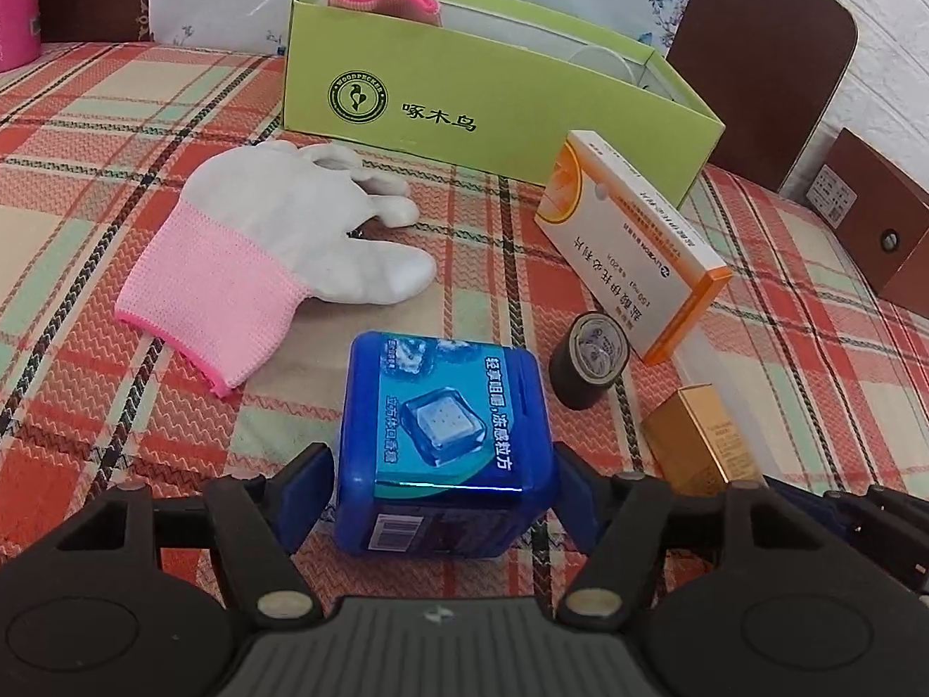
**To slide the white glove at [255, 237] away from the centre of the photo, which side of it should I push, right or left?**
Right

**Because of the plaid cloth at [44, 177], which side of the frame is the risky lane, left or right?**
Left

